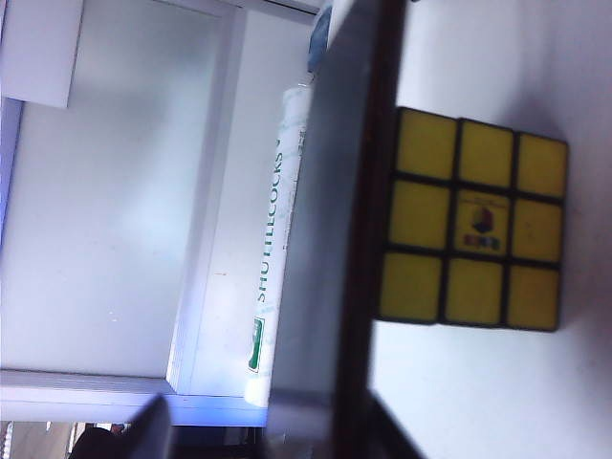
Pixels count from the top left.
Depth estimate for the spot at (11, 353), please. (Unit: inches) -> It's about 23 inches away.
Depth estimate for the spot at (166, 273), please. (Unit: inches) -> It's about 25 inches away.
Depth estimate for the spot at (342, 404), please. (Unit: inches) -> It's about 4 inches away.
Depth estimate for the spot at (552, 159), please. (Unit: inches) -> It's about 5 inches away.
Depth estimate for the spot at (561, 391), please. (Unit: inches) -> It's about 5 inches away.
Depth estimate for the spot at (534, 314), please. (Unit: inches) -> It's about 5 inches away.
